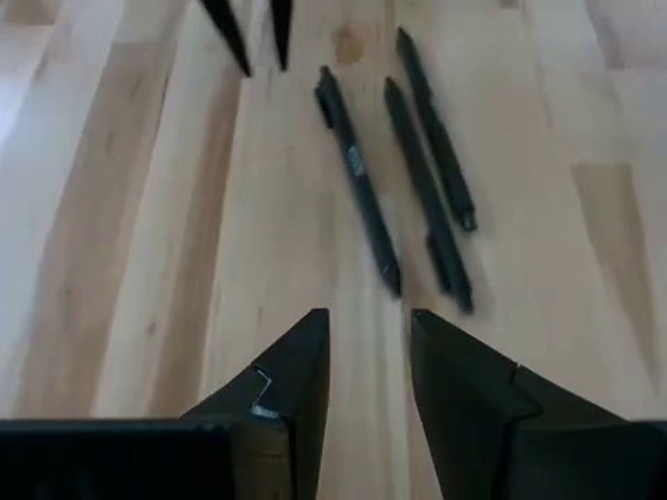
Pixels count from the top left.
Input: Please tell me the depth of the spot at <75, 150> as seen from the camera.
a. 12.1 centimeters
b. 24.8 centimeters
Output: b. 24.8 centimeters
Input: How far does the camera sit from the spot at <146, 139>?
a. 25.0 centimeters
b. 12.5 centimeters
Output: a. 25.0 centimeters
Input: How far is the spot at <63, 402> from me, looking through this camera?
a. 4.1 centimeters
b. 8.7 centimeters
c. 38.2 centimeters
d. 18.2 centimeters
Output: d. 18.2 centimeters
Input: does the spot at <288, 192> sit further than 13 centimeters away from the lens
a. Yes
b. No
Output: a. Yes
